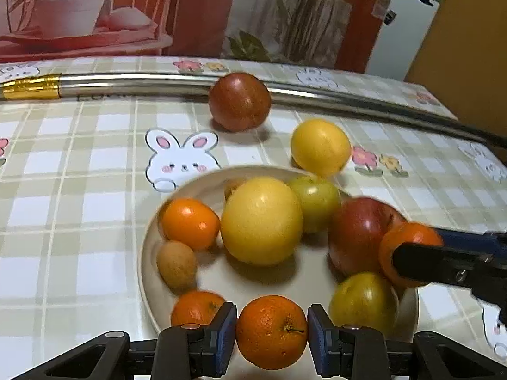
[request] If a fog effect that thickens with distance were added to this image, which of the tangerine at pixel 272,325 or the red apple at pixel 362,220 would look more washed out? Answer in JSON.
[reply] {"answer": "the red apple"}
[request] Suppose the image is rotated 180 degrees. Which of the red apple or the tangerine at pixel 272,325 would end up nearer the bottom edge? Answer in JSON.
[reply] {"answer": "the red apple"}
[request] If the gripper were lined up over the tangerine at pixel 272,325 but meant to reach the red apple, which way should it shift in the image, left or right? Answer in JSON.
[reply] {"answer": "right"}
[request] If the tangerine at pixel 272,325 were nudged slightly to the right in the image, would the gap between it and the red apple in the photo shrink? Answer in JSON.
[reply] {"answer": "yes"}
